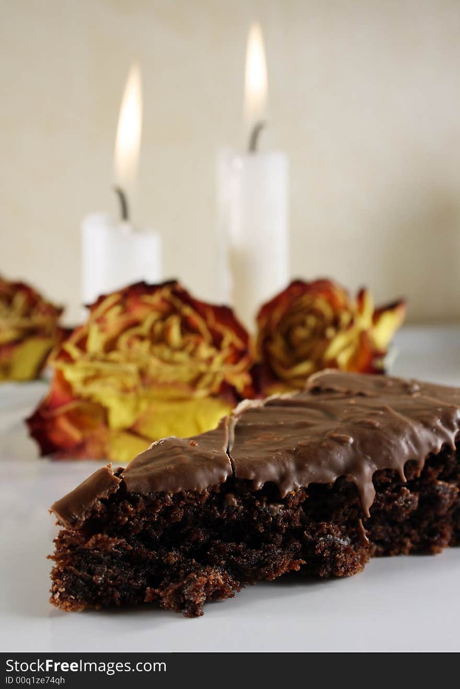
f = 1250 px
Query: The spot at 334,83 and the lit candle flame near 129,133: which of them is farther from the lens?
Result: The spot at 334,83.
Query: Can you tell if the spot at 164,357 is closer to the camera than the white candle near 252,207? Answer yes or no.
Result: Yes.
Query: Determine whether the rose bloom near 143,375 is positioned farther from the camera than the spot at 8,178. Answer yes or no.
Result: No.
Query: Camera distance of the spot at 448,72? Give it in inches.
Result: Approx. 18.7in.
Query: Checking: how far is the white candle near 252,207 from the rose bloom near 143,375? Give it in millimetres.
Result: Approx. 85mm.
